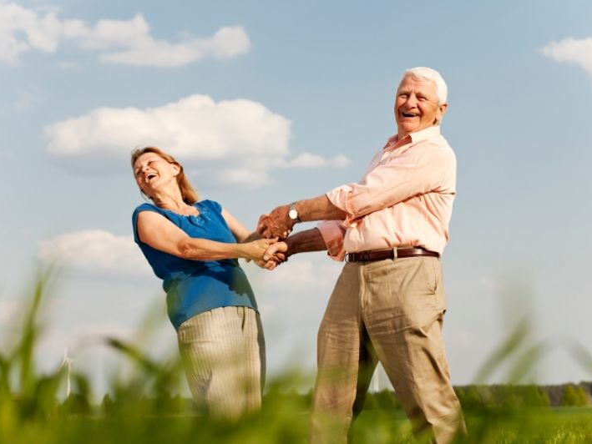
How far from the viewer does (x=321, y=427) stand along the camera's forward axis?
5.61 ft

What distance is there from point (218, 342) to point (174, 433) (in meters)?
2.56

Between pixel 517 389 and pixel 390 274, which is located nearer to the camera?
pixel 517 389

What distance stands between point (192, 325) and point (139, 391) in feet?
8.20

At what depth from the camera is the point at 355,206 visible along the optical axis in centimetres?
414

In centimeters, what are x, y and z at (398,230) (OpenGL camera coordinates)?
(49, -4, -407)

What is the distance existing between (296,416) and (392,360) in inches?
96.6

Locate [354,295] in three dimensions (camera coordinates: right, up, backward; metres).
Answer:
(0.28, -0.35, -4.13)

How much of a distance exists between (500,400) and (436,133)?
2.86 metres

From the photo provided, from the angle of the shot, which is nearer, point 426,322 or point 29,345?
point 29,345

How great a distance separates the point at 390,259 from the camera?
159 inches

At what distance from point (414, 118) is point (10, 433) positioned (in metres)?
3.07

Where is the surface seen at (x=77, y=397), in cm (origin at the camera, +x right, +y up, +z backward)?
(-46, -37, -177)

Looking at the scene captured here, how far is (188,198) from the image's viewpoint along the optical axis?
4.82 meters

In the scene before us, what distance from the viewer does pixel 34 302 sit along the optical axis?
1.75 metres

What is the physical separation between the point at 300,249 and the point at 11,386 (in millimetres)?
3209

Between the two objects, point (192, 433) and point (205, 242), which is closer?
point (192, 433)

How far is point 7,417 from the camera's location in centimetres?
173

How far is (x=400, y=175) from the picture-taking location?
13.5 ft

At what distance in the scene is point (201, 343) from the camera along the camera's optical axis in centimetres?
412

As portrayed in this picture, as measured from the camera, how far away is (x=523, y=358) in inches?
60.7
